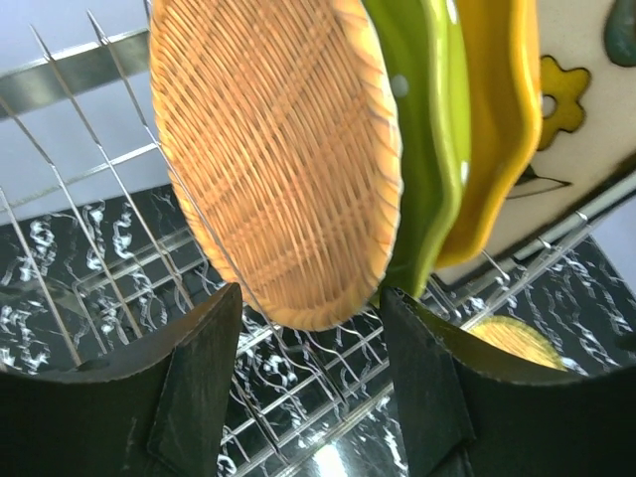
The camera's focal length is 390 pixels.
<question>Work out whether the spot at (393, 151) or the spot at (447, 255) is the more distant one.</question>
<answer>spot at (447, 255)</answer>
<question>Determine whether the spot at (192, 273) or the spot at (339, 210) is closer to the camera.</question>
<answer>spot at (339, 210)</answer>
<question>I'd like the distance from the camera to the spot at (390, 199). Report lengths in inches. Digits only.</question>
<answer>4.4</answer>
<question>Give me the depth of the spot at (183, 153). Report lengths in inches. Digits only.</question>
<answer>9.0</answer>
